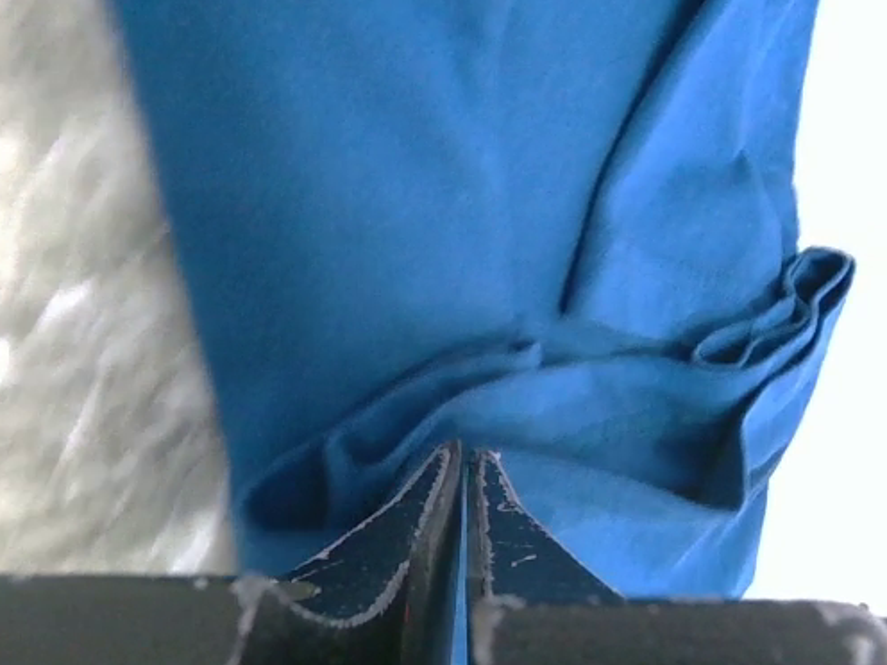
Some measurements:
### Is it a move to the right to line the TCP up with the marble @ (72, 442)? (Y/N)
N.

